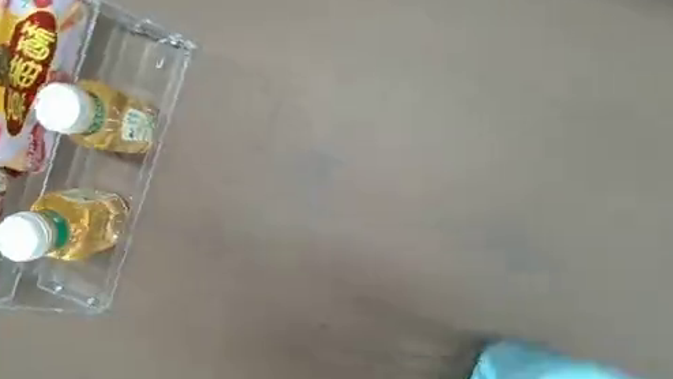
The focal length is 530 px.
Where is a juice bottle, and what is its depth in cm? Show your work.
Pixel: (76, 222)
Edge pixels: (60, 191), (62, 259)
Size in the image = sqrt((62 - 60)**2 + (259 - 191)**2) = 68 px
Actual size ~ 6.6 cm
Distance = focal length * actual size / size in the image = 530 * 6.6 / 68 = 51.4 cm
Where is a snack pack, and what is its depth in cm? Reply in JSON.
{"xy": [17, 25], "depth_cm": 42.2}
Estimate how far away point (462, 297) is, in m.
0.569
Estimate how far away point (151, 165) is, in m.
0.581
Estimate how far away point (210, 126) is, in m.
0.570
